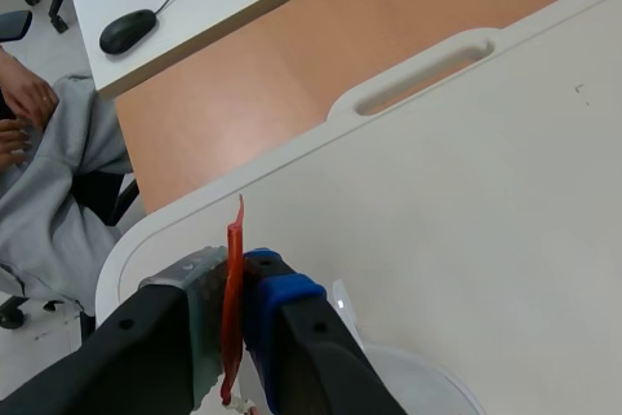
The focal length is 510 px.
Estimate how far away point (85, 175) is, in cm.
109.2
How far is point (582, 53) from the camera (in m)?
0.317
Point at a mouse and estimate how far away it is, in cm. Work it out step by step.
Location: (132, 26)
Opposite edges: (101, 48), (153, 13)
Size in pixels = √((153 − 101)² + (48 − 13)²) = 63 px
Actual size ≈ 10.6 cm
Distance from the camera = focal length × actual size ÷ size in pixels = 510 × 10.6 ÷ 63 = 85.8 cm
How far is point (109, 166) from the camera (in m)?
1.129
